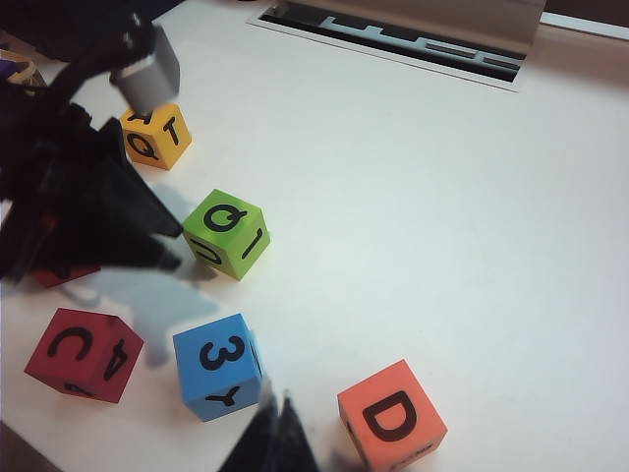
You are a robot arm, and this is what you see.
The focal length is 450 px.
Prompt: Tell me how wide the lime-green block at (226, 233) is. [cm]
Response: about 7.0 cm

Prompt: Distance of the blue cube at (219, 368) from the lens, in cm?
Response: about 30.4 cm

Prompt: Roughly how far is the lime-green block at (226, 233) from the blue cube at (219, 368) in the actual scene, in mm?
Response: about 114 mm

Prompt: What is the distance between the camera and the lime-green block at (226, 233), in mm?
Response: about 372 mm

